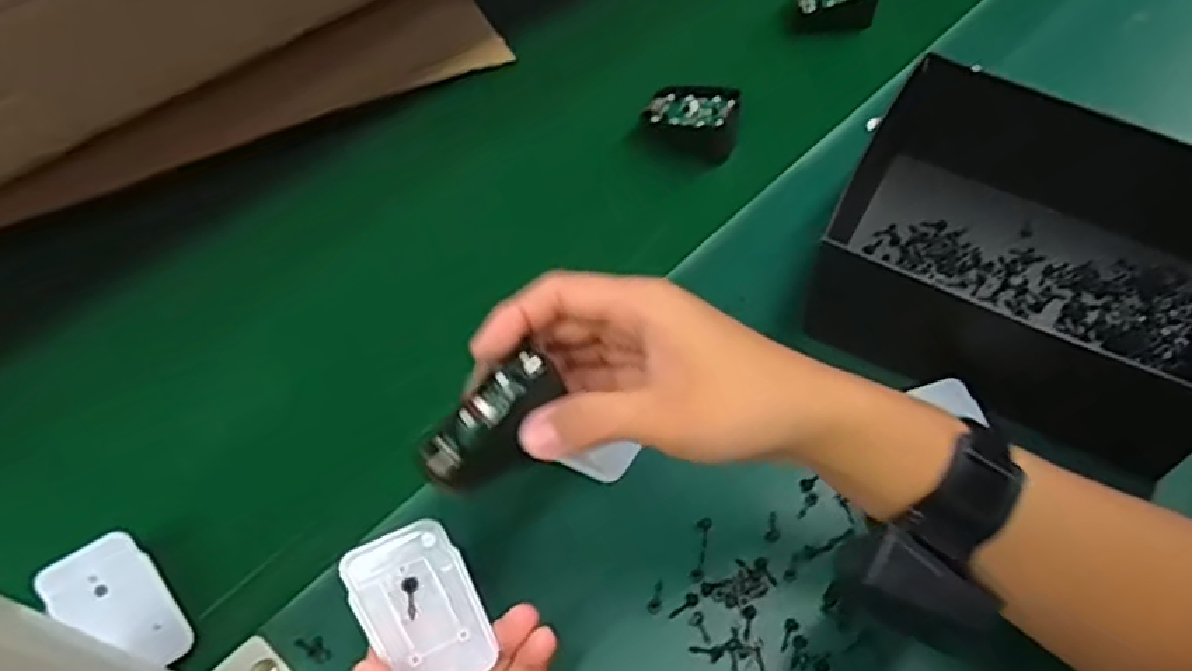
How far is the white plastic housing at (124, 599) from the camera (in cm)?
40.2
